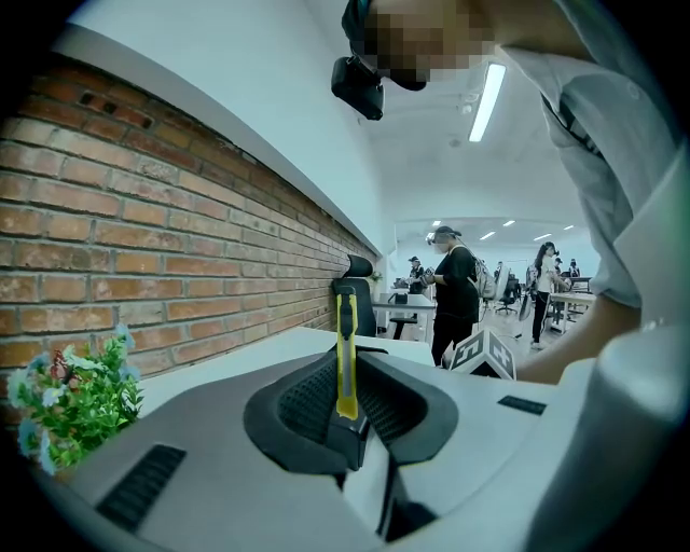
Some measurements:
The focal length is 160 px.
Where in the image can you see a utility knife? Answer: (345, 346)
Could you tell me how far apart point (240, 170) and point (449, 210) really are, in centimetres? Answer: about 347.0cm
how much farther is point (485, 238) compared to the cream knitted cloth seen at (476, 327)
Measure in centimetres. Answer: not found
